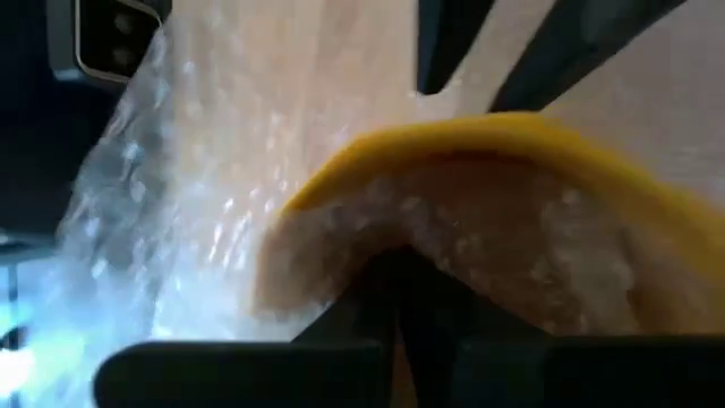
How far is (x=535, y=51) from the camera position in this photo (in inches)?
2.65

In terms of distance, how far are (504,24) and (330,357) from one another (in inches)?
5.01

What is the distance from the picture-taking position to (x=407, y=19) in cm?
13.7

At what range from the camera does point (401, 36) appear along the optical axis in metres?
0.140

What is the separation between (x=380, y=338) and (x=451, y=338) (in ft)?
0.040

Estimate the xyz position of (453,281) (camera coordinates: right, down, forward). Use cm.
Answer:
(2.0, 1.6, 7.9)

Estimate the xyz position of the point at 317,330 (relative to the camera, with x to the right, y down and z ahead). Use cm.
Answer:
(-0.7, 2.0, 5.9)

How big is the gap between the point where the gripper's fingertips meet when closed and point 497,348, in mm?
63

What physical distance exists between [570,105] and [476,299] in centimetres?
8.8

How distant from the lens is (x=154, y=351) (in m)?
0.033

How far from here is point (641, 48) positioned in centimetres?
11.1

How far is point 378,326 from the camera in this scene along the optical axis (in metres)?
0.061

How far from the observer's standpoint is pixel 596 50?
0.061 m

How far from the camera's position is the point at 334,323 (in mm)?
61

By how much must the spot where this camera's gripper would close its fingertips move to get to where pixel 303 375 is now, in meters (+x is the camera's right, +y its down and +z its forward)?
(-0.016, -0.003, -0.075)

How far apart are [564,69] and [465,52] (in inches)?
1.41

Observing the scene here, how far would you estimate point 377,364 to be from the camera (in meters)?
0.034

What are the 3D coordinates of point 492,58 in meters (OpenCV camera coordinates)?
(0.046, -0.052, 0.128)
